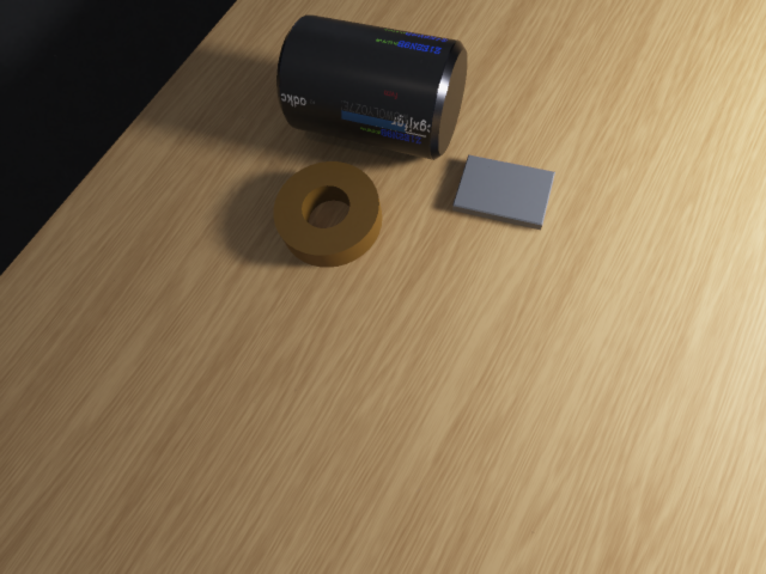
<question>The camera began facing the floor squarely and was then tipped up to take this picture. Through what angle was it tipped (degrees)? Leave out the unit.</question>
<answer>22</answer>
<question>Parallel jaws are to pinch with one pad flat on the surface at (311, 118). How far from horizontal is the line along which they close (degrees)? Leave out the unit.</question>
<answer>4</answer>
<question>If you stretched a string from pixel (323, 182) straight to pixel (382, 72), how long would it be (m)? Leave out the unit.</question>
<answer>0.079</answer>
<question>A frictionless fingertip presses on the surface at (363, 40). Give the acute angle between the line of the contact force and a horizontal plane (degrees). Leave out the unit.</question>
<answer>85</answer>
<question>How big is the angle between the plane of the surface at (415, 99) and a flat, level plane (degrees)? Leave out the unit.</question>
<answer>43</answer>
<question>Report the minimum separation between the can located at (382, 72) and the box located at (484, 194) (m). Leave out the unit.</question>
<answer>0.015</answer>
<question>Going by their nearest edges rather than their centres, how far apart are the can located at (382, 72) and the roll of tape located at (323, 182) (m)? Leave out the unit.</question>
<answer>0.016</answer>
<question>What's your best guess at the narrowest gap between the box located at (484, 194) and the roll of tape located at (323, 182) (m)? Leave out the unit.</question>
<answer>0.047</answer>
